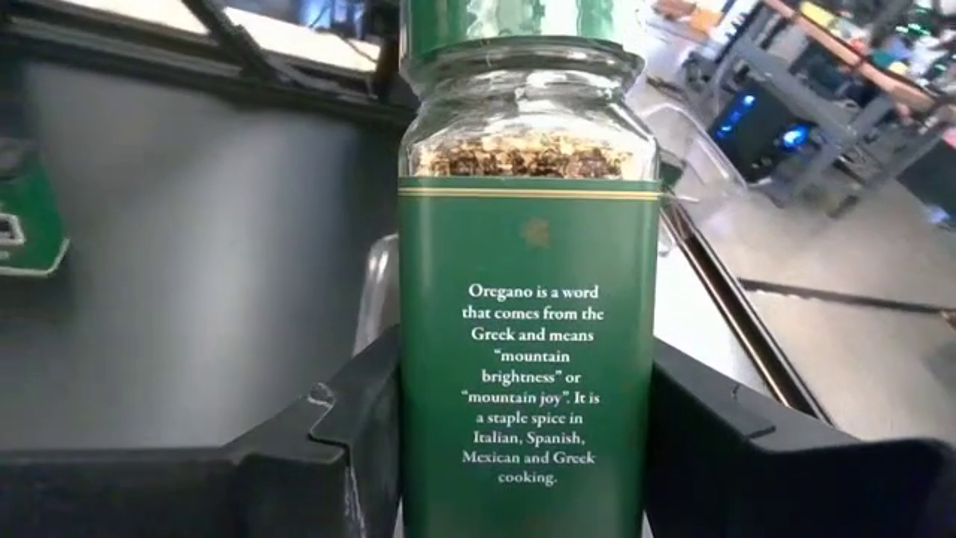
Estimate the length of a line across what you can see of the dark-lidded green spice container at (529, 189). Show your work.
Physical size: about 4.1 cm
Opposite edges: (401, 269), (655, 269)
Size in pixels = 655 - 401 = 254 px
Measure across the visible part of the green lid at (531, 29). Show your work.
Physical size: about 3.9 cm
Opposite edges: (404, 29), (638, 29)
Size in pixels = 638 - 404 = 234 px
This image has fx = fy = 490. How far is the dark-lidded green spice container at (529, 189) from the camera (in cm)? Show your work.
Depth = focal length * physical size / size in pixels = 490 * 4.1 / 254 = 7.9 cm
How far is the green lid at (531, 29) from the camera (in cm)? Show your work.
Depth = focal length * physical size / size in pixels = 490 * 3.9 / 234 = 8.2 cm
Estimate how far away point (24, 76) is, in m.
0.410
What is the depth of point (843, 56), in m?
2.800
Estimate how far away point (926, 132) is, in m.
2.920
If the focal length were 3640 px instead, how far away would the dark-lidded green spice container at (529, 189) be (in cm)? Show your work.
Depth = focal length * physical size / size in pixels = 3640 * 4.1 / 254 = 58.8 cm
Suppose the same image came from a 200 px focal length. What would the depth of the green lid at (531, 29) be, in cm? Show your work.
Depth = focal length * physical size / size in pixels = 200 * 3.9 / 234 = 3.3 cm
